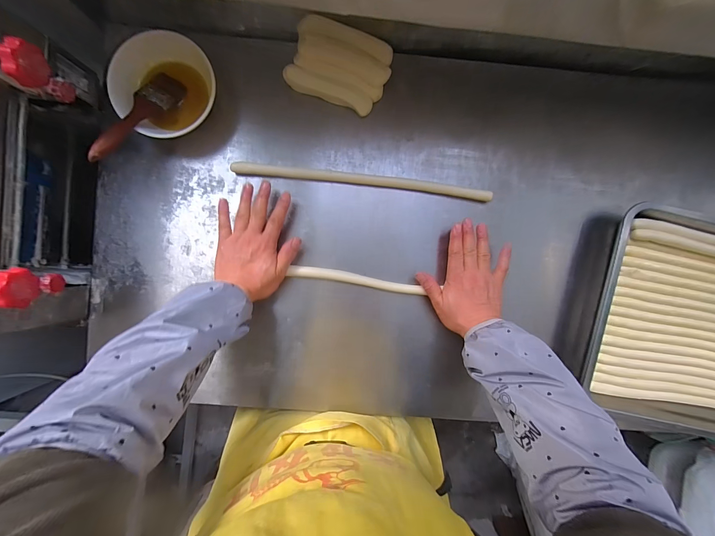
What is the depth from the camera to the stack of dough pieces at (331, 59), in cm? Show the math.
Edge pixels: (297, 41), (390, 77)
Physical size across the line of sight ~ 15.4 cm
Apparent size = sqrt((390 - 297)**2 + (77 - 41)**2) = 100 px
Focal length ~ 300 px
Depth = focal length * physical size / apparent size = 300 * 15.4 / 100 = 46.2 cm
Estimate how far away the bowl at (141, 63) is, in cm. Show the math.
Edge pixels: (106, 84), (216, 84)
Physical size across the line of sight ~ 16.9 cm
Apparent size = 216 - 106 = 110 px
Depth = focal length * physical size / apparent size = 300 * 16.9 / 110 = 46.1 cm
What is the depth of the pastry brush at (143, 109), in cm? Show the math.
Edge pixels: (87, 154), (185, 87)
Physical size across the line of sight ~ 17.2 cm
Apparent size = sqrt((185 - 87)**2 + (154 - 87)**2) = 119 px
Depth = focal length * physical size / apparent size = 300 * 17.2 / 119 = 43.4 cm
